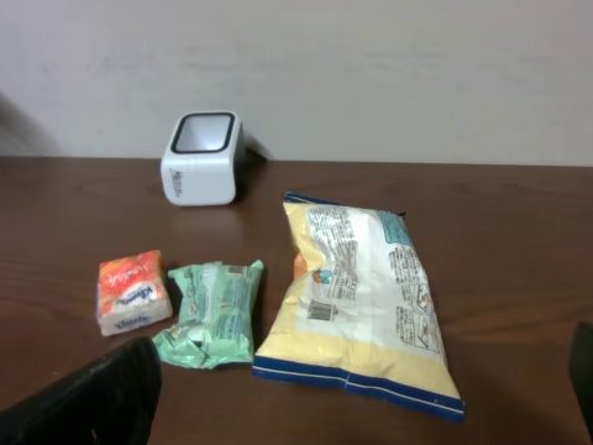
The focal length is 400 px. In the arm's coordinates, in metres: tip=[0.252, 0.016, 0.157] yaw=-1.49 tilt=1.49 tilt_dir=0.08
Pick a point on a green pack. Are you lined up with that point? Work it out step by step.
Green pack: pixel (206, 341)
Where the gripper would land if lowered straight down: below the image
Gap right in the image ≈ -0.105 m
Gap up in the image ≈ 0.135 m
Image right, in the arm's axes = (cos(yaw), sin(yaw)) = (cos(-1.49), sin(-1.49)) = (0.081, -0.997)
Image up, in the arm's axes = (-sin(yaw), cos(yaw)) = (0.997, 0.081)
Move = gap right × image right + gap up × image up = -0.105 × (0.081, -0.997) + 0.135 × (0.997, 0.081) = (0.126, 0.116) m
Target = tip + move = (0.252, 0.016) + (0.126, 0.116) = (0.378, 0.132) m
Length of the move = √(0.126² + 0.116²) = 0.171 m
Lined up (within 0.02 m)? 0.171 ≥ 0.02, so no
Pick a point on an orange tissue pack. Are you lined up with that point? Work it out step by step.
Orange tissue pack: pixel (132, 300)
Where the gripper would land if lowered straight down: below the image
Gap right in the image ≈ -0.179 m
Gap up in the image ≈ 0.179 m
Image right, in the arm's axes = (cos(yaw), sin(yaw)) = (cos(-1.49), sin(-1.49)) = (0.081, -0.997)
Image up, in the arm's axes = (-sin(yaw), cos(yaw)) = (0.997, 0.081)
Move = gap right × image right + gap up × image up = -0.179 × (0.081, -0.997) + 0.179 × (0.997, 0.081) = (0.164, 0.193) m
Target = tip + move = (0.252, 0.016) + (0.164, 0.193) = (0.416, 0.209) m
Length of the move = √(0.164² + 0.193²) = 0.253 m
Lined up (within 0.02 m)? 0.253 ≥ 0.02, so no
